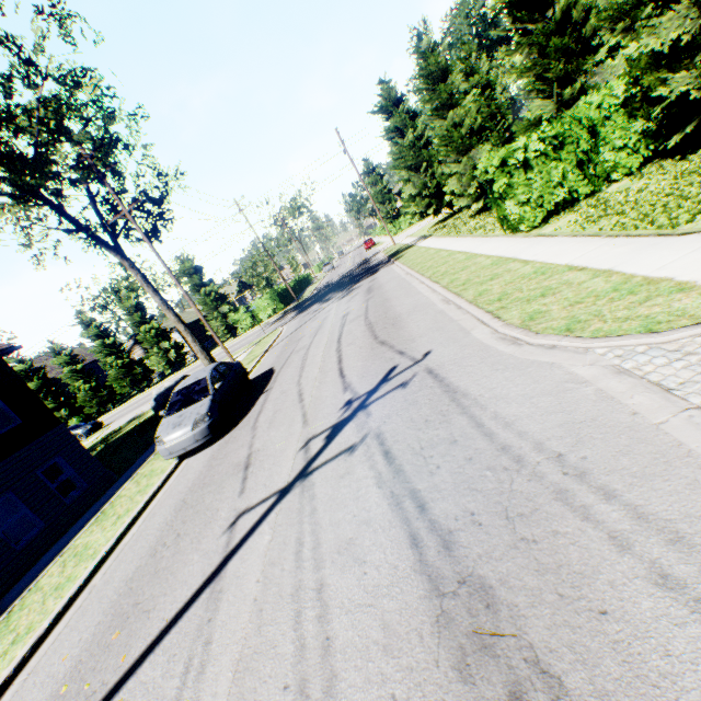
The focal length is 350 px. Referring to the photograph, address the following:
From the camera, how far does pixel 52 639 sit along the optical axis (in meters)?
5.46

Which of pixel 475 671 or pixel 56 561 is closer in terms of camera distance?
pixel 475 671

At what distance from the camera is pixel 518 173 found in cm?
1095

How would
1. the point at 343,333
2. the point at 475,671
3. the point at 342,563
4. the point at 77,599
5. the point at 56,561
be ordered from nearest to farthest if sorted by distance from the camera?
the point at 475,671 → the point at 342,563 → the point at 77,599 → the point at 56,561 → the point at 343,333

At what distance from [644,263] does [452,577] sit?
5.84 m

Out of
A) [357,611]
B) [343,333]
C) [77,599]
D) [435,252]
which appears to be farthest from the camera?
[435,252]

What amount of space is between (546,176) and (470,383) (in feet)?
29.9

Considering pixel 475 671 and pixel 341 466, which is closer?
pixel 475 671

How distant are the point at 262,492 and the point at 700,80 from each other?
13.3 meters

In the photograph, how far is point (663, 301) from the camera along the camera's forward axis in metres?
4.57

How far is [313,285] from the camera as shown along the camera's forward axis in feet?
166

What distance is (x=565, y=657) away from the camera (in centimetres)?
215

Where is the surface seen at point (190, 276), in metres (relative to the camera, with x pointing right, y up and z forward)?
(-17.97, 8.28, 39.25)

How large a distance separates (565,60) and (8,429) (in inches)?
1049

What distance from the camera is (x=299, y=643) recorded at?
10.4 feet

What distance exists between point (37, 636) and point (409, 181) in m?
53.1

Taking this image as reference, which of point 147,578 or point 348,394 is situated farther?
point 348,394

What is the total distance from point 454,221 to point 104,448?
27.6 meters

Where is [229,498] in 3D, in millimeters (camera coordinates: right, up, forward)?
(-2209, -2709, 6398)

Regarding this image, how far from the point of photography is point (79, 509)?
13164 mm

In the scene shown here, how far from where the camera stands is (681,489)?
103 inches

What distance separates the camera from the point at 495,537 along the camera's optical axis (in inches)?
121

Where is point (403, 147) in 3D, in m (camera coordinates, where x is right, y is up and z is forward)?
(4.37, 16.72, 28.84)
